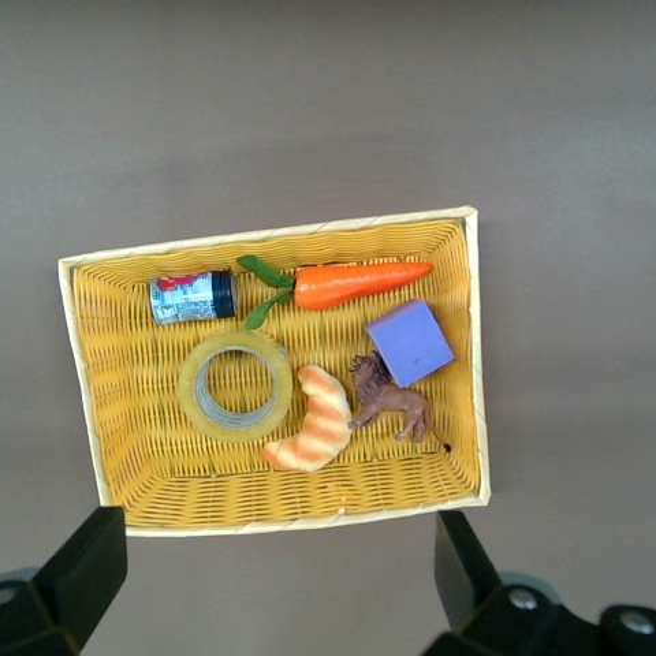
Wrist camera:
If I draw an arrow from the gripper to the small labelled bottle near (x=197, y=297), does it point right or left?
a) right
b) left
b
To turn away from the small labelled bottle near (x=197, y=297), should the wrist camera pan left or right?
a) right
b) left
a
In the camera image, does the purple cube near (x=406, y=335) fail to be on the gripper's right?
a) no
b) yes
a
